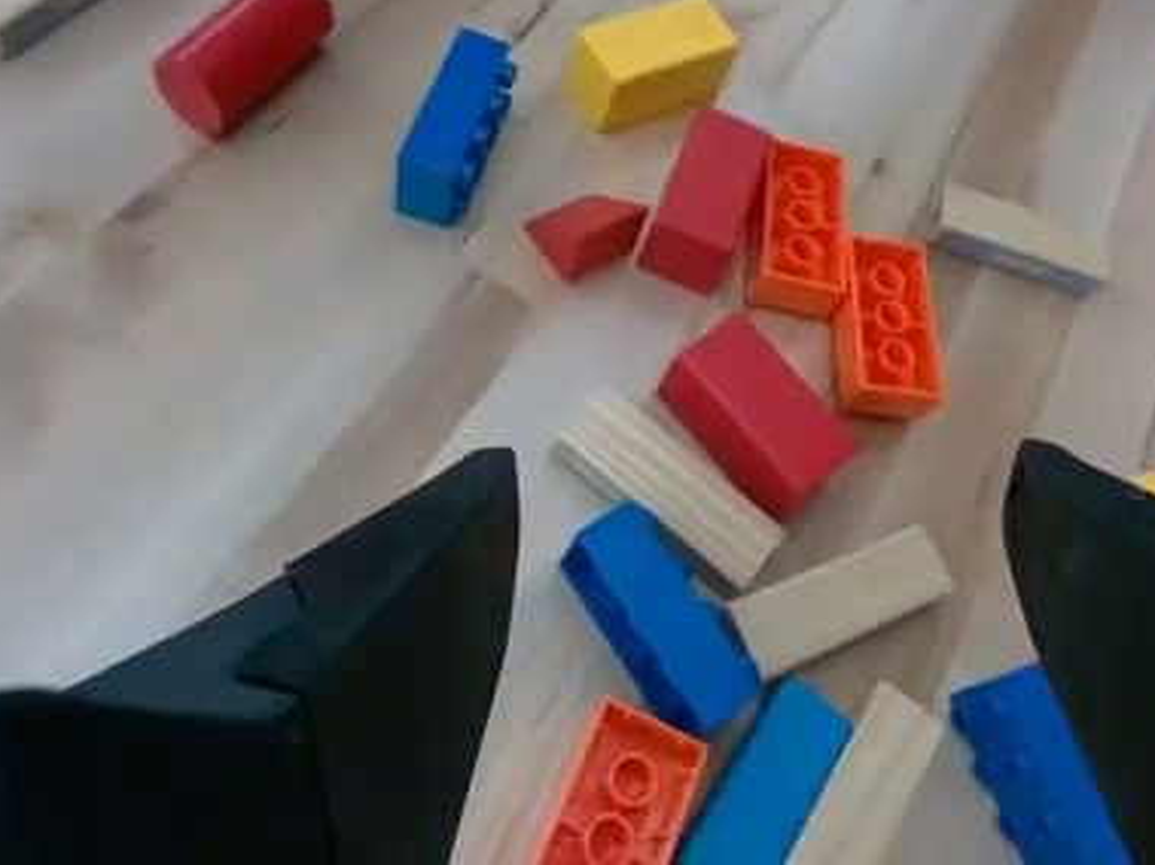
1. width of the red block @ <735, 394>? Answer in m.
0.039 m
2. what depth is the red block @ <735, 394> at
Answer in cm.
31.5 cm
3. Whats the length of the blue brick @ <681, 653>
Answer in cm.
6.3 cm
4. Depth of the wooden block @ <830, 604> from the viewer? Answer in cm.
30.5 cm
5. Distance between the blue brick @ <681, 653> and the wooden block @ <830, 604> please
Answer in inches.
2.3 in
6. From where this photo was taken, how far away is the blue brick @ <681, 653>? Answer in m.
0.269 m
